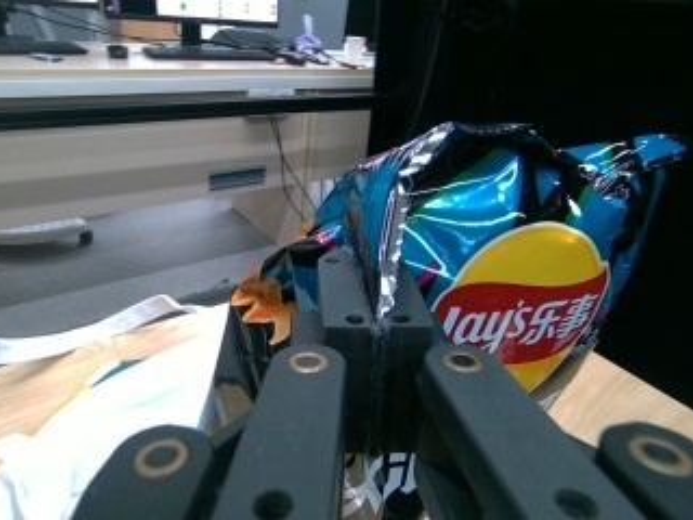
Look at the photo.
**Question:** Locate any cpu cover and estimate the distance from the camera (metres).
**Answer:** I don't see any cpu cover in this image.

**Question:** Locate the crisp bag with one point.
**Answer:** (501, 269)

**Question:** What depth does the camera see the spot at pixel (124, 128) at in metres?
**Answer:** The depth is 1.27 metres.

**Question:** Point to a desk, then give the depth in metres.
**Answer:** (111, 66), 1.13 metres

